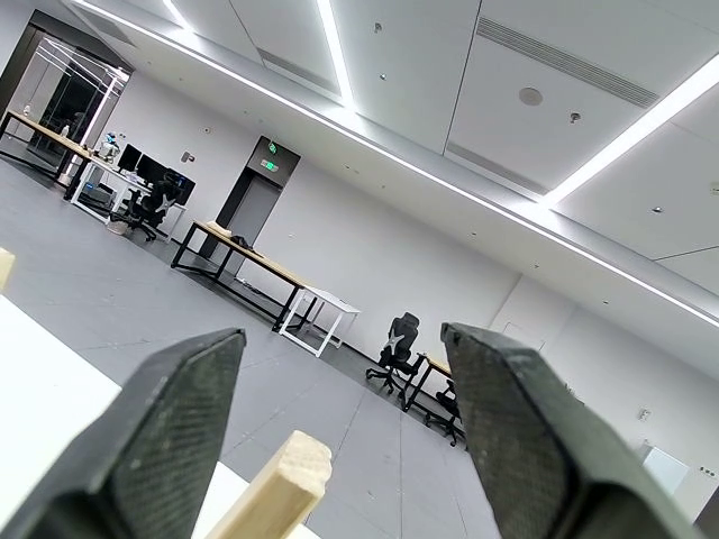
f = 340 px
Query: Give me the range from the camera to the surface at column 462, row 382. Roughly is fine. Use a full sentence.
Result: The estimated depth of the surface at column 462, row 382 from the camera is 0.09 m.
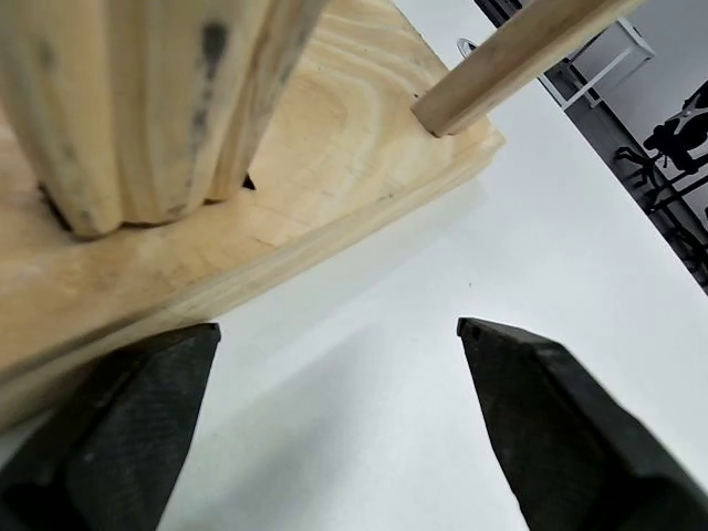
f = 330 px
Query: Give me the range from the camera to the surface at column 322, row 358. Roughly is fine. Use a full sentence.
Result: The estimated depth of the surface at column 322, row 358 from the camera is 0.12 m.
